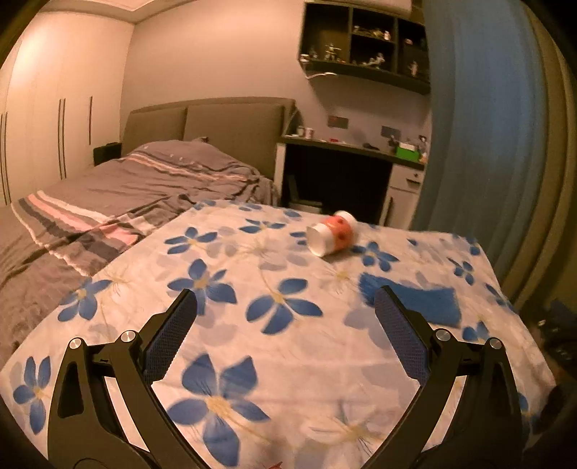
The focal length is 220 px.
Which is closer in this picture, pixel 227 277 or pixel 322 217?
pixel 227 277

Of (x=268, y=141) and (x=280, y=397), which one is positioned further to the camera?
(x=268, y=141)

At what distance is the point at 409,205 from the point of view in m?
1.26

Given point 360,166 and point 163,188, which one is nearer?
point 163,188

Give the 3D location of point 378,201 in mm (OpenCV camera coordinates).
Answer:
(622, -192, 1397)

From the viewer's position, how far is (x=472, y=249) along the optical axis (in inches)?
17.61

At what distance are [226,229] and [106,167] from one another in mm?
1679

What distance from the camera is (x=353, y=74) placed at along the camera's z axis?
4.607 feet

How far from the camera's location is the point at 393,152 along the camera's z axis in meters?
1.56

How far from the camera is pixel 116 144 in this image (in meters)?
1.85

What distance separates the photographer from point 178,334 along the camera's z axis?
0.277ft

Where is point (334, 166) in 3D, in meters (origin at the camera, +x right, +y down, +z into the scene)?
(0.339, -0.451, 1.495)

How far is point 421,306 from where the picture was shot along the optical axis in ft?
0.92

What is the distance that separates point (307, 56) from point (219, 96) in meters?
0.92

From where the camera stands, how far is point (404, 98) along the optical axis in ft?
4.78

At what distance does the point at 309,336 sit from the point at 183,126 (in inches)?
80.03

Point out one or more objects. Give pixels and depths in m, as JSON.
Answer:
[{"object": "tipped red-and-white paper cup", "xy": [332, 238], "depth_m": 0.378}]

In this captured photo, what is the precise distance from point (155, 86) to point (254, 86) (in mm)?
1227
